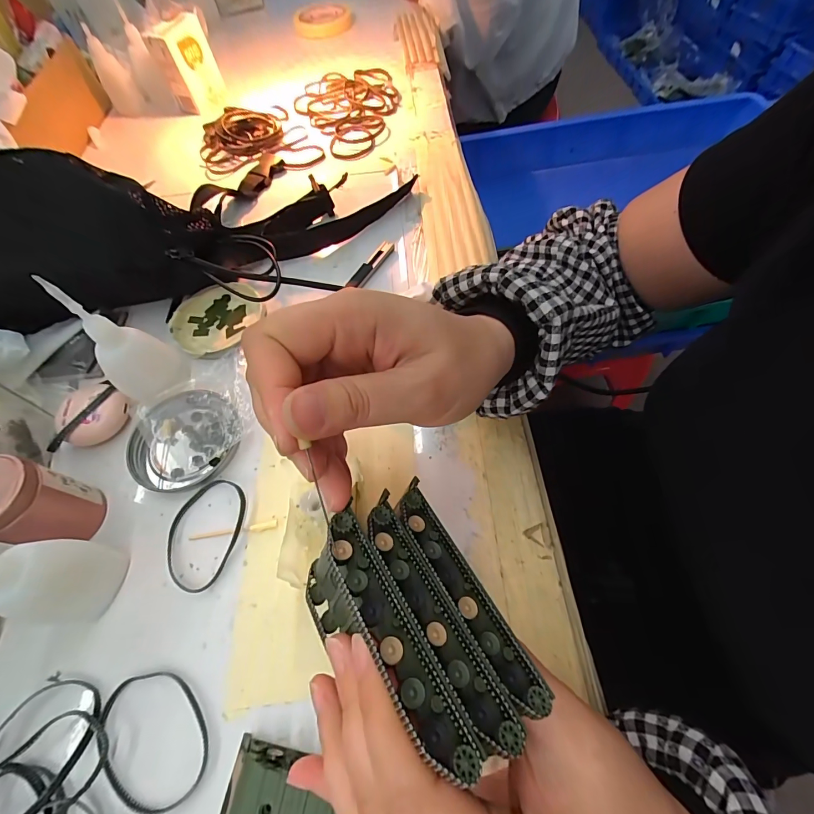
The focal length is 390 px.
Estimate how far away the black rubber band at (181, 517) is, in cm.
25.6
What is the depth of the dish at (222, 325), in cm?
34.3
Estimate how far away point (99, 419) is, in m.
0.28
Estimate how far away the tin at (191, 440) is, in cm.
28.4
